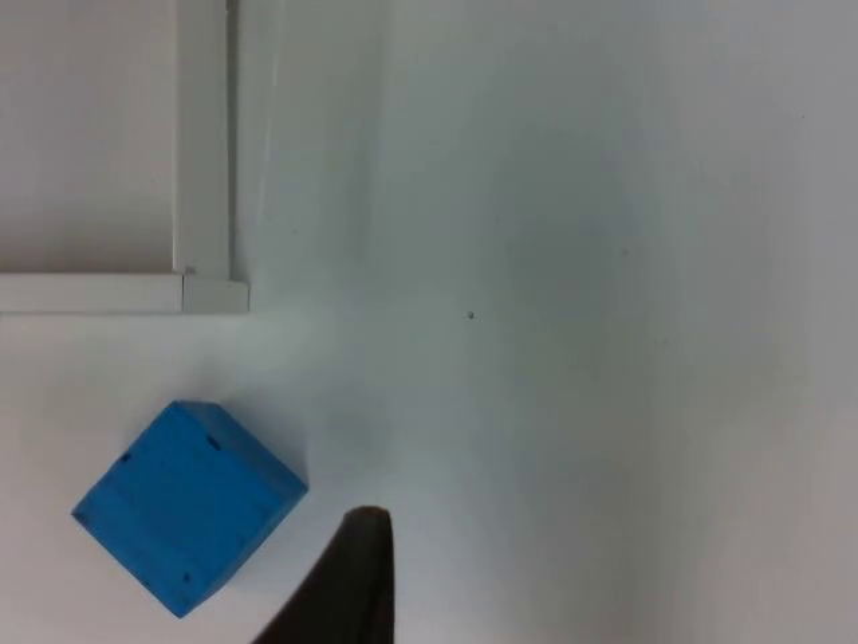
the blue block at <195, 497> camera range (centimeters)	26
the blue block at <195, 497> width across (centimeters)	6
